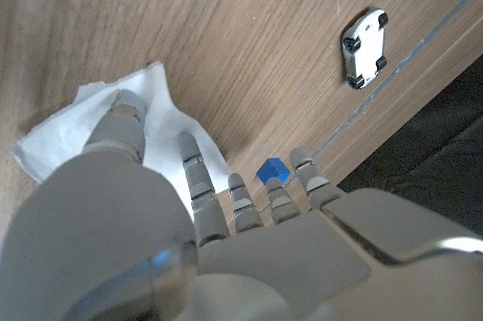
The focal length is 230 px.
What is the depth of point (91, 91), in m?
0.11
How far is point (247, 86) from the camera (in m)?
0.15
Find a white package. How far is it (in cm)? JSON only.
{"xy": [77, 133], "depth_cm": 11.5}
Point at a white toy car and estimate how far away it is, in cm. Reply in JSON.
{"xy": [364, 45], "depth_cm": 17.2}
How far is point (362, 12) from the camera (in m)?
0.16
